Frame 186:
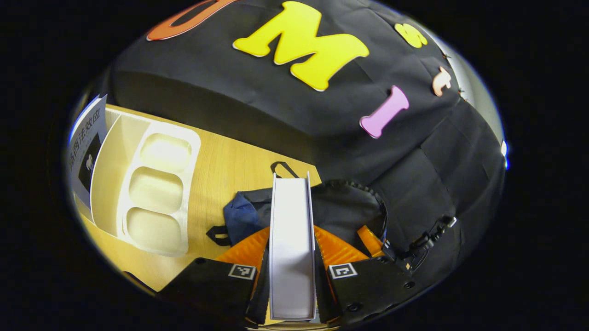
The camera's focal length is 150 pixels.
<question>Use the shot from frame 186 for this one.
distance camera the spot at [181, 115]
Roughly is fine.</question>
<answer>About 0.37 m from the camera.</answer>
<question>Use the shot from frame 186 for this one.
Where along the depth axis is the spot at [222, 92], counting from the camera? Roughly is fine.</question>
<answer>Maybe 0.35 m.</answer>
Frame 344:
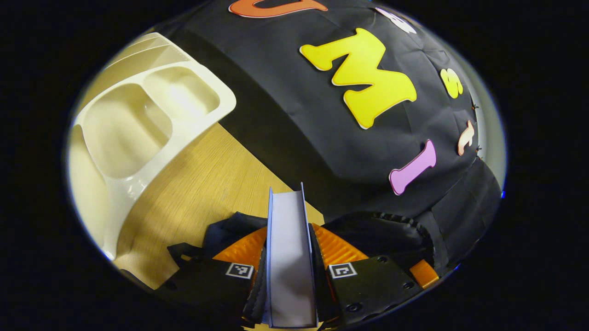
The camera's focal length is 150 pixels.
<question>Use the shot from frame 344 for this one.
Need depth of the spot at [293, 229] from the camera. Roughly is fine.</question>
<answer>0.12 m.</answer>
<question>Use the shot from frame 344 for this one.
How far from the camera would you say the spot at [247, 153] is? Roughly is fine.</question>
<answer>It's 0.44 m away.</answer>
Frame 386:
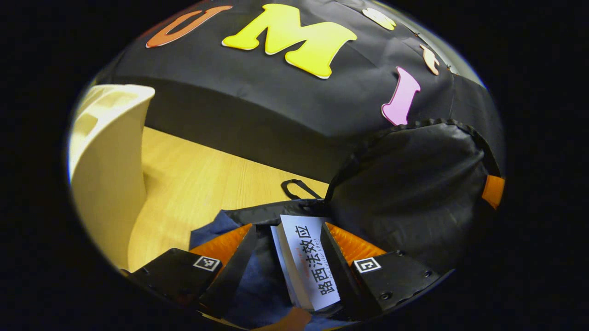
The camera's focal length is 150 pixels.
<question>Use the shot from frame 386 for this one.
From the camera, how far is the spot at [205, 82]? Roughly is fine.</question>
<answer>0.26 m from the camera.</answer>
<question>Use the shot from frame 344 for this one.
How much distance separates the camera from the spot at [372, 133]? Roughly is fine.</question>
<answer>Its depth is about 0.41 m.</answer>
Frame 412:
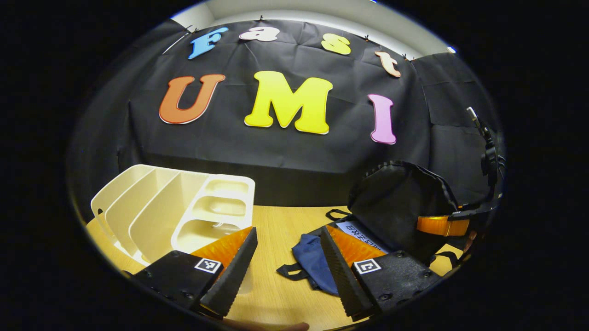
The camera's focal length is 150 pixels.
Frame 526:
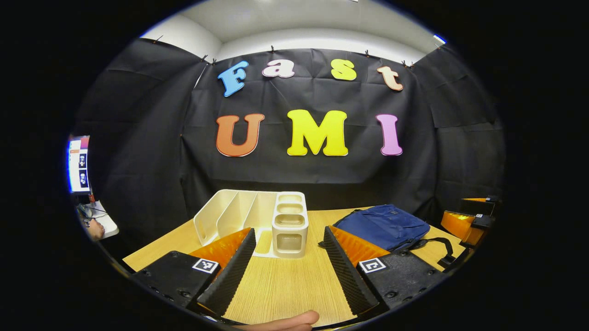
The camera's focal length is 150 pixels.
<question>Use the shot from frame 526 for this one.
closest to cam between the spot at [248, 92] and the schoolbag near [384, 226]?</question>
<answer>That's the schoolbag near [384, 226].</answer>
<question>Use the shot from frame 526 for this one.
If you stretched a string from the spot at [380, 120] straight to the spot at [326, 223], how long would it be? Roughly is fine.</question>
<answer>0.73 m or so.</answer>
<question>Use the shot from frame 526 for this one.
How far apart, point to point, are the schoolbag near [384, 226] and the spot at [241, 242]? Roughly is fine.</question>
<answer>roughly 0.44 m</answer>
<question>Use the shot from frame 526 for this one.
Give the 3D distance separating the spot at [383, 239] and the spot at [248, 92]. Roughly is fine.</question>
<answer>They're about 1.07 m apart.</answer>
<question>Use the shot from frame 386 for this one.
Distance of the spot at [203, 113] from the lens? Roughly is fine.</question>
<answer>Approximately 0.31 m.</answer>
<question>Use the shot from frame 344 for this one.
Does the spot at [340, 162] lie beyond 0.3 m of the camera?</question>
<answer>yes</answer>
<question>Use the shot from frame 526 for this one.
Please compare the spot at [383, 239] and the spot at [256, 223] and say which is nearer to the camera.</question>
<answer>Should be the spot at [383, 239].</answer>
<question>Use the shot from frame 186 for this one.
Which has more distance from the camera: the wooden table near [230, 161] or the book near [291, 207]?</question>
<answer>That would be the wooden table.</answer>
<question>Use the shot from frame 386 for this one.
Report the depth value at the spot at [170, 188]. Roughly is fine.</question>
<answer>Roughly 0.20 m.</answer>
